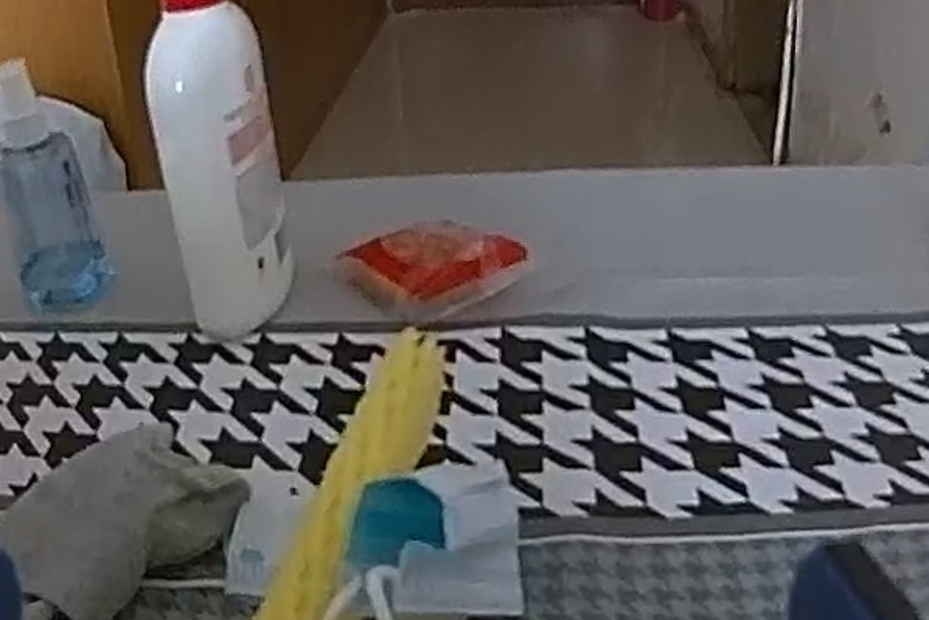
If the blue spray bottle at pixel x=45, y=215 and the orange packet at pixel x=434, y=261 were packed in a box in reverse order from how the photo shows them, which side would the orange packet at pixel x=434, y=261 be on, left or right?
Left
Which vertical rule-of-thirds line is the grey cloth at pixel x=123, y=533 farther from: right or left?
Right
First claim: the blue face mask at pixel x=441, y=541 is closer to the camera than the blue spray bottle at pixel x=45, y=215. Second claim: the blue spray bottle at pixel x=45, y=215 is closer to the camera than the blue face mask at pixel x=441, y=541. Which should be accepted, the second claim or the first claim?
The first claim
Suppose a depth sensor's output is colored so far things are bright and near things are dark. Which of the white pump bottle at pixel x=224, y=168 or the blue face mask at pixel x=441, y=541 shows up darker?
The blue face mask
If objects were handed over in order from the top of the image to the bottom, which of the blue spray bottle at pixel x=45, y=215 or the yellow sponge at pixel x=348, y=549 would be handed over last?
The yellow sponge
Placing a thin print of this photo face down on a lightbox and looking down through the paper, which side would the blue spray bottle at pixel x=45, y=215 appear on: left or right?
Right
